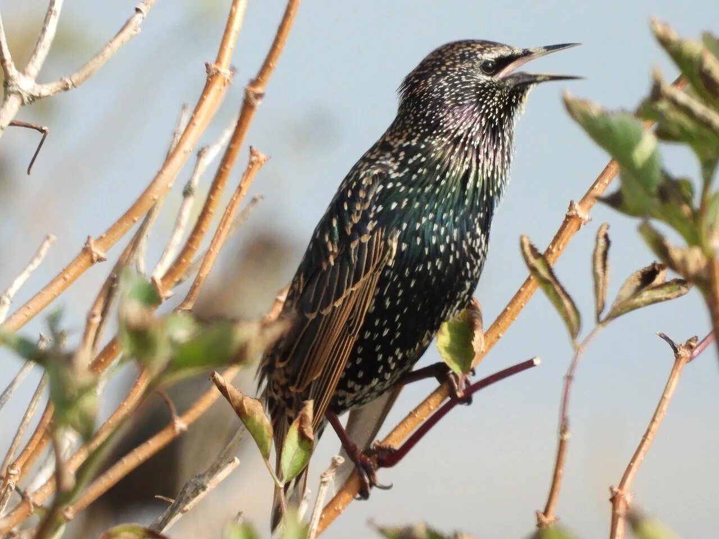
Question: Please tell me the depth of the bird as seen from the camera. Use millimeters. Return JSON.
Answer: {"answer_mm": 477}

